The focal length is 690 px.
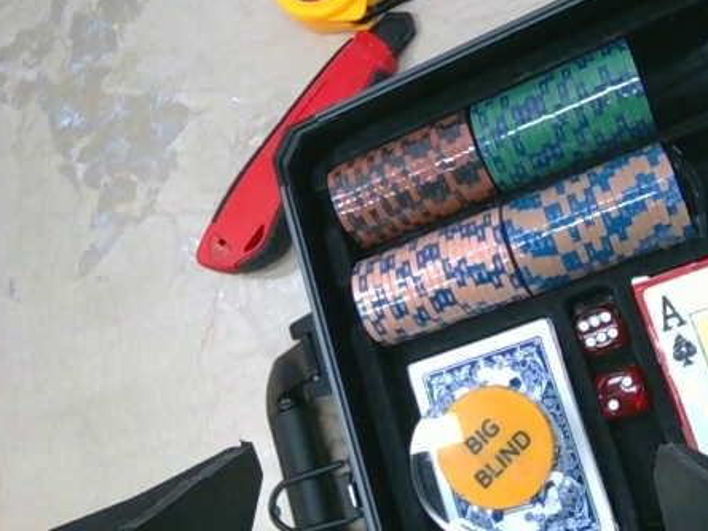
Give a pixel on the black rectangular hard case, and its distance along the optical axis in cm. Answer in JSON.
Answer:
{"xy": [303, 212], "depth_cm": 30.8}

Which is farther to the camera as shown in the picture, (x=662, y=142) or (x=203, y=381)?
(x=203, y=381)

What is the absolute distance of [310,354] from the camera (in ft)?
1.011

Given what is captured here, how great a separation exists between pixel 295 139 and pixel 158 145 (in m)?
0.134

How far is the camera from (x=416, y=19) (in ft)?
1.143

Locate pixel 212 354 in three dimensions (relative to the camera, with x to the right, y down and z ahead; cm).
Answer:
(-7.3, 4.8, 38.2)

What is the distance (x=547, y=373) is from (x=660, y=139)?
10.5cm

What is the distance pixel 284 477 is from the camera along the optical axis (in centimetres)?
33.3

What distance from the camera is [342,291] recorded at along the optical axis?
0.998 feet

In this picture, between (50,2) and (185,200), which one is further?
(50,2)

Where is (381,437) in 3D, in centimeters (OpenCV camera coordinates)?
(1.2, 7.1, 28.6)

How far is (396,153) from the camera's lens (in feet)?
0.963

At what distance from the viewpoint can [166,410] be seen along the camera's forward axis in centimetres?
39.1

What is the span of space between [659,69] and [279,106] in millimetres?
196

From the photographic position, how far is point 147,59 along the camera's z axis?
1.406 ft

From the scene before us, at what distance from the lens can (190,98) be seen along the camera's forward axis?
41.0 centimetres

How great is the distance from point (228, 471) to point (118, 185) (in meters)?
0.328
